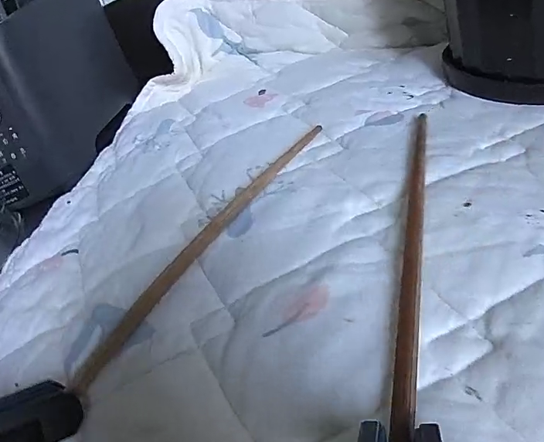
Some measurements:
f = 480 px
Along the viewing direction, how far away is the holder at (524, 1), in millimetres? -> 211
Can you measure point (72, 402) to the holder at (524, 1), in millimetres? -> 285
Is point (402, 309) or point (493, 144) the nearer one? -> point (402, 309)
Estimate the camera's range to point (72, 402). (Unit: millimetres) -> 164
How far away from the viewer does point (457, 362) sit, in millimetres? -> 132
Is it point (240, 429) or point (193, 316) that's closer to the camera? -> point (240, 429)
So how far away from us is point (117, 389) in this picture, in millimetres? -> 176
